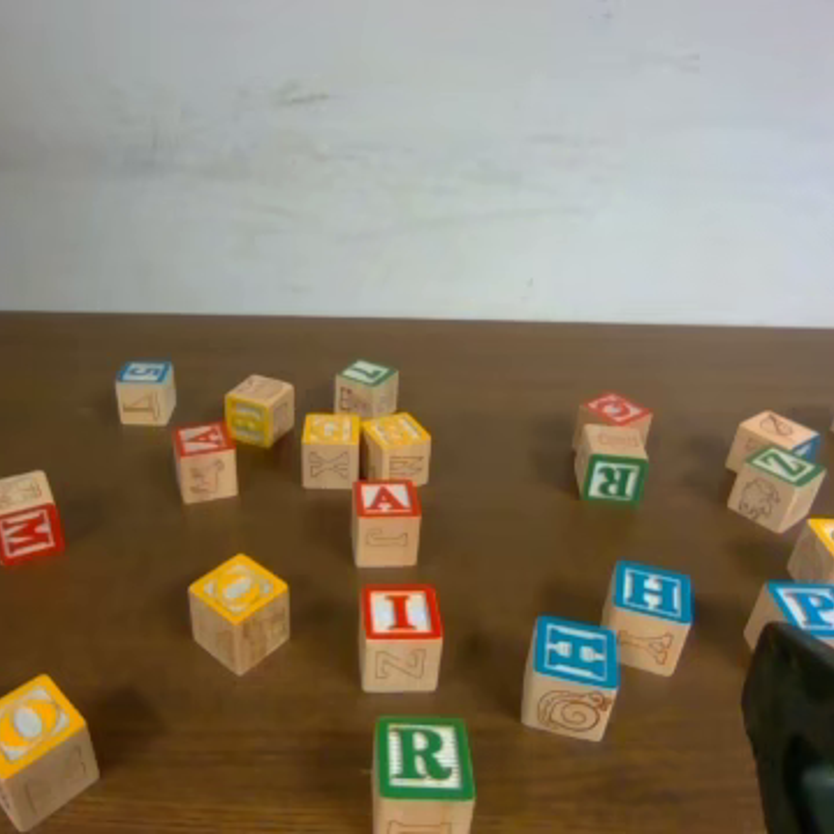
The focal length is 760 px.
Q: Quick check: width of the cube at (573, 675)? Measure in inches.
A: approx. 1.3 in
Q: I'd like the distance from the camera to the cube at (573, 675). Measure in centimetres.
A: approx. 27.1 cm
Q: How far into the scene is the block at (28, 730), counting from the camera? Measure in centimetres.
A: approx. 24.9 cm
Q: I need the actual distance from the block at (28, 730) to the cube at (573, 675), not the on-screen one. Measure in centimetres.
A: approx. 19.0 cm
